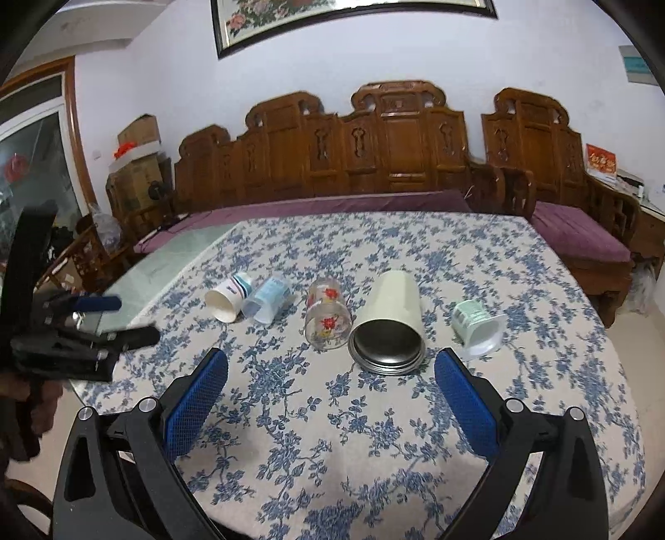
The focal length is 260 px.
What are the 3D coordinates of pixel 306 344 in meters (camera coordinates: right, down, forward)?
(-0.037, 0.095, 0.368)

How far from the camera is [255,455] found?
0.229 m

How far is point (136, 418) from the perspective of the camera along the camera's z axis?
57mm

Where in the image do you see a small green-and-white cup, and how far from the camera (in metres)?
(478,322), 0.264 metres

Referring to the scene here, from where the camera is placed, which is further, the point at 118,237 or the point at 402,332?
the point at 118,237

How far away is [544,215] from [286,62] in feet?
5.351

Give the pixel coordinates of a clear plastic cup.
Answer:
[268,299]

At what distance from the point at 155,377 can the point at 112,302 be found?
20.5 cm

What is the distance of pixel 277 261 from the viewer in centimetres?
59.4

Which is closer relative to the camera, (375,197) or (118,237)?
(375,197)

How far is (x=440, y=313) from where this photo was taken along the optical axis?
0.374 meters

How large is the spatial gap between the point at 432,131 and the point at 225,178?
1.368 meters

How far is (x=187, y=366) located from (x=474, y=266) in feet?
1.817

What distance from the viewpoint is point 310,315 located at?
0.335 metres

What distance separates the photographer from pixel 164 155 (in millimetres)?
1713

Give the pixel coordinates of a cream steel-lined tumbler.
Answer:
(391, 324)

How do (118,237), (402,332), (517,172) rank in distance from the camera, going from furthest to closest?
(118,237)
(517,172)
(402,332)

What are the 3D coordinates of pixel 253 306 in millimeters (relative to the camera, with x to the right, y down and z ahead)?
(-124, 43, 396)

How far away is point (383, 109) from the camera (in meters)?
1.147

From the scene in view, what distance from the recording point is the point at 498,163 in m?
1.058

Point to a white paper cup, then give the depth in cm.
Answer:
[227, 299], 40.7 cm
